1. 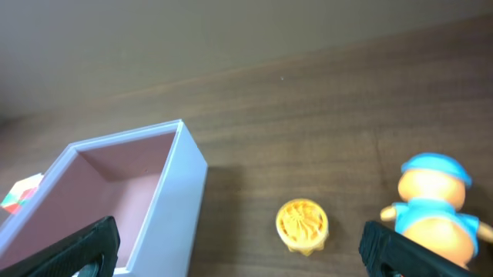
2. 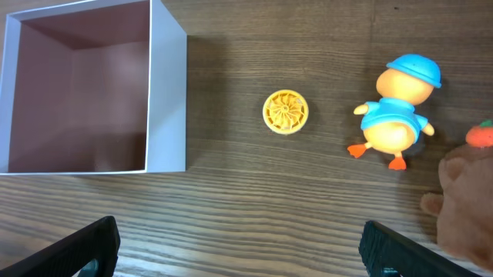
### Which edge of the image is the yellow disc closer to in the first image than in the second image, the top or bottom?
Bottom

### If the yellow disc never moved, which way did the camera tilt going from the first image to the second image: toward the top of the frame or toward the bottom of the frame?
Toward the bottom of the frame

